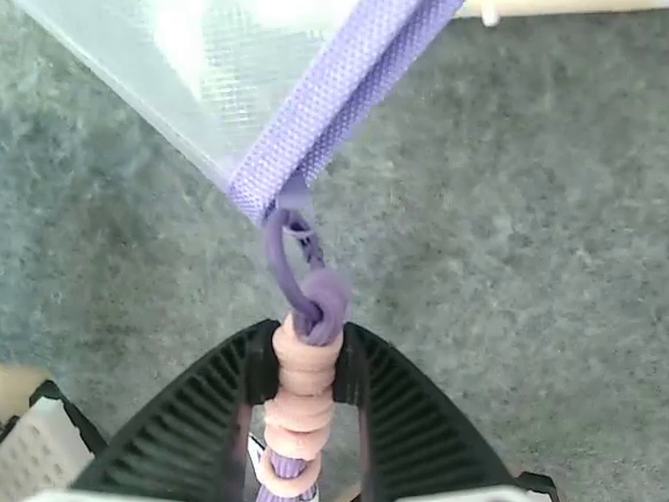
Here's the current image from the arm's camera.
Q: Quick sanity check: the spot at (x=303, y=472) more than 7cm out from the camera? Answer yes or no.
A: Yes.
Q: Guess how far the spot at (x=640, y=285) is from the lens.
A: 20.5cm.
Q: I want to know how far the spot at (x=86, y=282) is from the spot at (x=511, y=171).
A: 17.4cm.
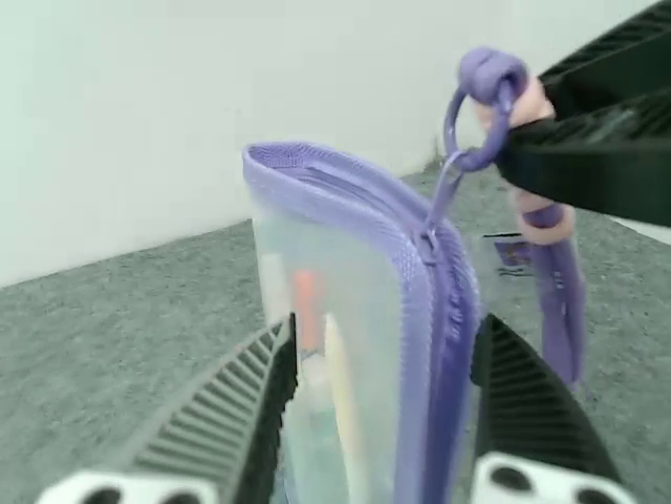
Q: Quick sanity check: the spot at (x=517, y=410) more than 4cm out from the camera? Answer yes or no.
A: Yes.
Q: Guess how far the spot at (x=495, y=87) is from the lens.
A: 10.6cm.
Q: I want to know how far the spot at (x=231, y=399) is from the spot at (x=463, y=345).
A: 7.4cm.
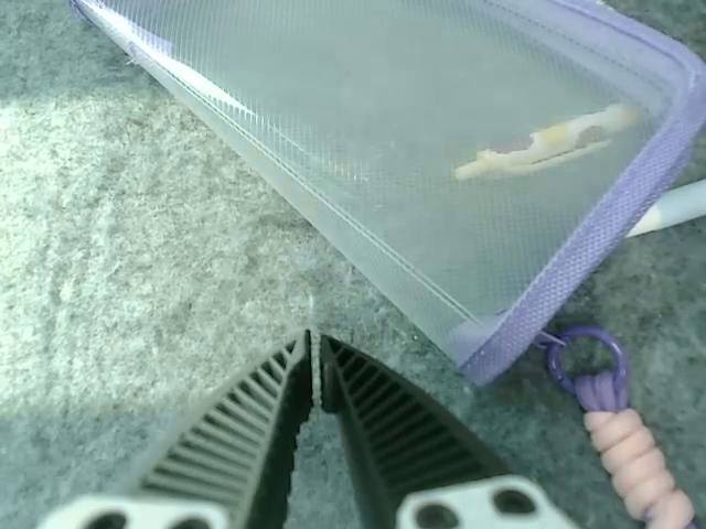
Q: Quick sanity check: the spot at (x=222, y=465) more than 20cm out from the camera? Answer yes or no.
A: No.
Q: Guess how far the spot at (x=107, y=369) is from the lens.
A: 16.4cm.
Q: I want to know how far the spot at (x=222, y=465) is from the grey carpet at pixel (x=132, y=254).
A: 11.8cm.
